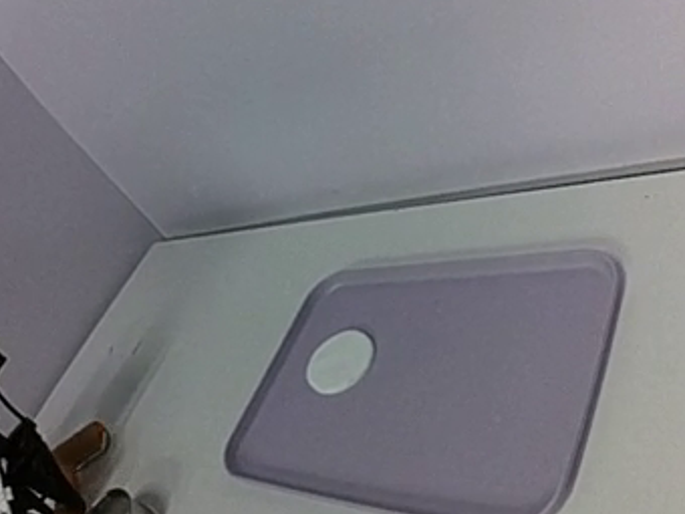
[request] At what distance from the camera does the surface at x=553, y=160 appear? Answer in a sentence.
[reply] Seen from the camera, the surface at x=553, y=160 lies at a depth of 587 mm.
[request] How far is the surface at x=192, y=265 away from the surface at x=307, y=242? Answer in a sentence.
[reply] As the crow flies, the surface at x=192, y=265 to the surface at x=307, y=242 is 208 mm.
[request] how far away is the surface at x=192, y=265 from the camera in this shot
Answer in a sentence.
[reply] By my estimate, the surface at x=192, y=265 is 894 mm from the camera.
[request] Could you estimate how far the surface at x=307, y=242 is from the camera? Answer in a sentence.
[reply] The range from the camera to the surface at x=307, y=242 is 761 mm.
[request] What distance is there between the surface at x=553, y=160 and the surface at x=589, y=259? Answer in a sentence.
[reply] The surface at x=589, y=259 lies at a distance from the surface at x=553, y=160 of about 132 mm.
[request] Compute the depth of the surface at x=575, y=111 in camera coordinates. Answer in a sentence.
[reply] The surface at x=575, y=111 has a depth from the camera of 538 mm.
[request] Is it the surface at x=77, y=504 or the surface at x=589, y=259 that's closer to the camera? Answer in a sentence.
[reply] Of the surface at x=77, y=504 and the surface at x=589, y=259, nearest the camera position is the surface at x=589, y=259.
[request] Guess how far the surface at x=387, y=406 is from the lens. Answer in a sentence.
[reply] In this image, the depth of the surface at x=387, y=406 is roughly 515 mm.
